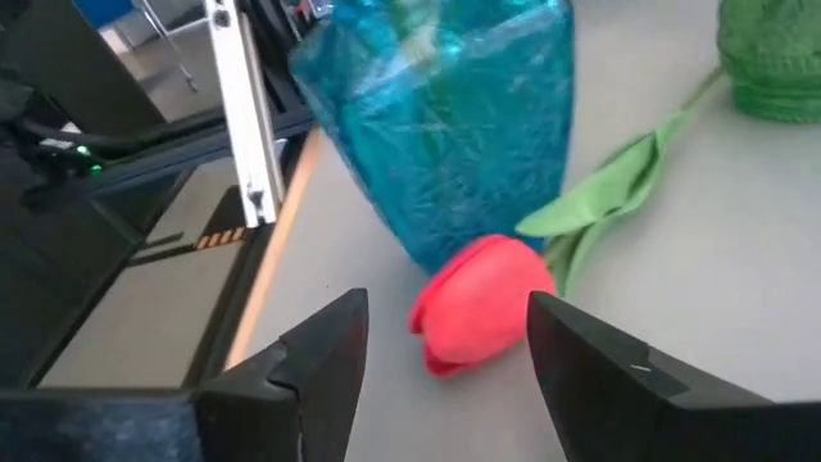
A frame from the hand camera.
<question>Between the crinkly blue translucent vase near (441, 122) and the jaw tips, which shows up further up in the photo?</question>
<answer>The crinkly blue translucent vase near (441, 122) is further up in the photo.</answer>
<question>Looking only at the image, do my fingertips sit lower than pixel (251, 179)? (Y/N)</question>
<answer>Y.</answer>
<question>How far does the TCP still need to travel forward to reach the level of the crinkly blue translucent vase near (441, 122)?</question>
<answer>About 1.1cm, forward only.</answer>
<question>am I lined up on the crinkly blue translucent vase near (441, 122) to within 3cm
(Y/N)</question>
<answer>N</answer>
